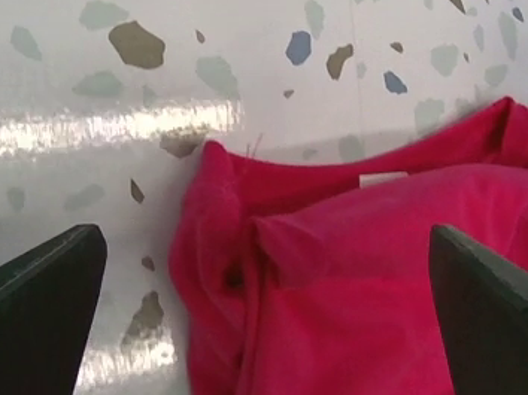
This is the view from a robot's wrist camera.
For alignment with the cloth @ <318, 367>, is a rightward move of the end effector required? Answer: yes
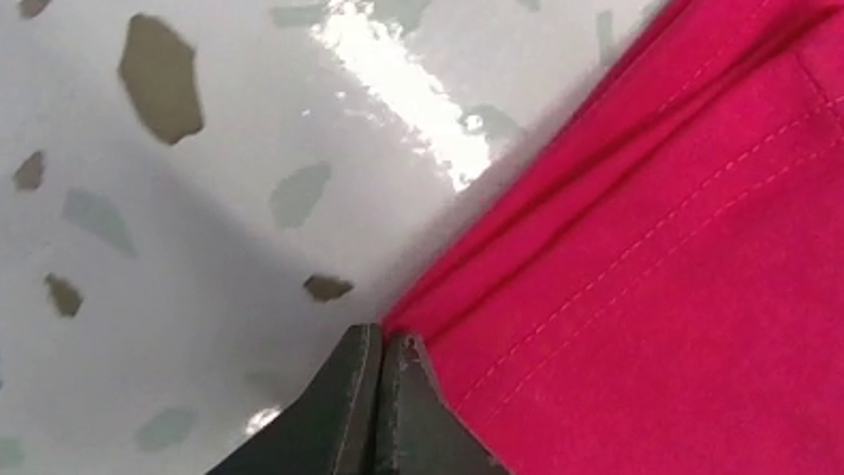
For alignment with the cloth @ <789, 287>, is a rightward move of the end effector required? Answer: yes
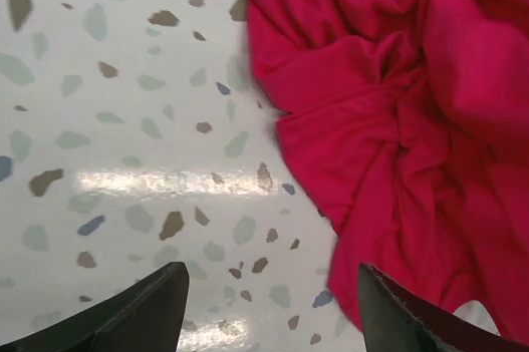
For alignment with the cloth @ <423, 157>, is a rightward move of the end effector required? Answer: yes
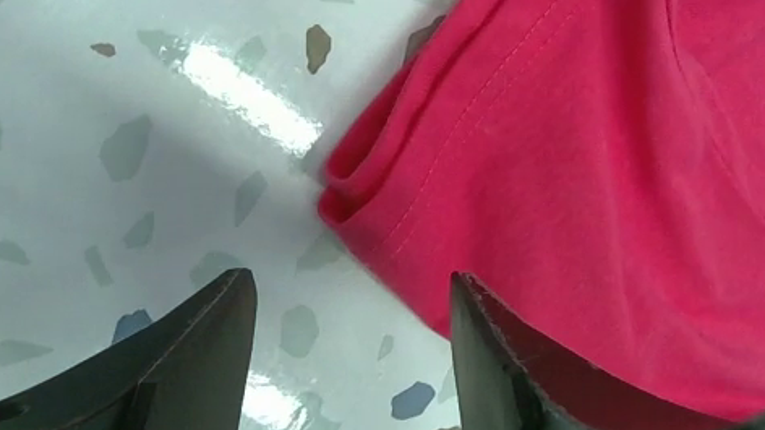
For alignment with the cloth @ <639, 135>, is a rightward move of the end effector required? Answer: yes
